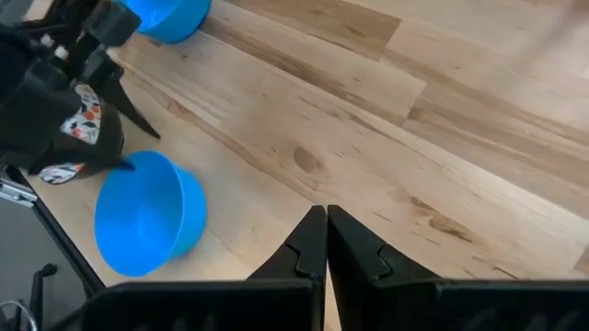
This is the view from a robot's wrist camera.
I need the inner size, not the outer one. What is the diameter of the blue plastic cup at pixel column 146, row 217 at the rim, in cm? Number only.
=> 11.3
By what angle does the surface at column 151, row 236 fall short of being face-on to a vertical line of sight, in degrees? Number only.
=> 10
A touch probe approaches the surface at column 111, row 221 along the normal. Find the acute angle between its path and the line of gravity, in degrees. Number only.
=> 76
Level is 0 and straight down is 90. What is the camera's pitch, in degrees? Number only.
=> 64
